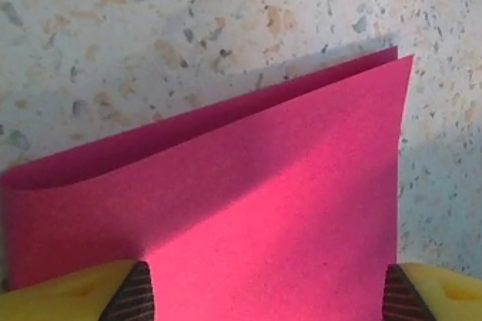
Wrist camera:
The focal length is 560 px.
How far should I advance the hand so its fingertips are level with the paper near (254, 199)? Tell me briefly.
1.9 centimeters ahead.

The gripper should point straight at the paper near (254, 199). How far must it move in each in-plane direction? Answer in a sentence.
That's 0.3 centimeters to the left and 0.3 centimeters up.

